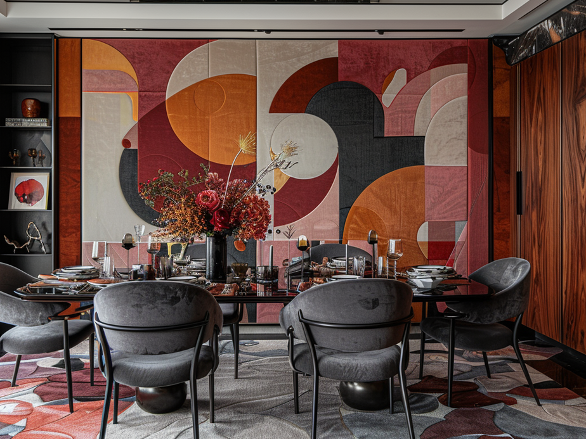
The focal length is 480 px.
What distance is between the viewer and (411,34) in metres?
4.56

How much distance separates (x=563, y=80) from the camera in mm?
3937

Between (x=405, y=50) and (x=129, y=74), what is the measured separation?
266cm

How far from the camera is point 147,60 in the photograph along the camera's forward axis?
450 cm

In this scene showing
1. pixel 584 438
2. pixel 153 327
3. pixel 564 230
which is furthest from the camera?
pixel 564 230

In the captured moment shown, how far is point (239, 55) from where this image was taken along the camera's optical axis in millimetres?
4561

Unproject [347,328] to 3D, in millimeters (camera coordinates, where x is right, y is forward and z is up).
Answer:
(240, 2143, -481)

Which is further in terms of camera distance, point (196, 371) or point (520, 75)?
point (520, 75)

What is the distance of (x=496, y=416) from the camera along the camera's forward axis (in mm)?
2697

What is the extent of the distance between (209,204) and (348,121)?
7.84ft

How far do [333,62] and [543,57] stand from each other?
1.81 metres

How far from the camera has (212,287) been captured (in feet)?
8.52

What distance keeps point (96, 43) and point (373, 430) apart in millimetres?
4074

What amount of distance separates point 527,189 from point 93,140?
13.3ft

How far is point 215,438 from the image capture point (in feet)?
7.80

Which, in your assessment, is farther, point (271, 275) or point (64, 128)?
point (64, 128)

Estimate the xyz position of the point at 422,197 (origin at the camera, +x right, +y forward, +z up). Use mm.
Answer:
(1246, 4723, 217)

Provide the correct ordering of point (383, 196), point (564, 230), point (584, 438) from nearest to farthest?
point (584, 438) → point (564, 230) → point (383, 196)

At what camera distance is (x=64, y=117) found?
14.6 feet

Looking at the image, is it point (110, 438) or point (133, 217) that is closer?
point (110, 438)

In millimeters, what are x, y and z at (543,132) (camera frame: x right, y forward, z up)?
(2136, 4207, 744)

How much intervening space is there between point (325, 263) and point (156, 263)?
1.10m

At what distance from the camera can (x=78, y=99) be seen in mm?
4447
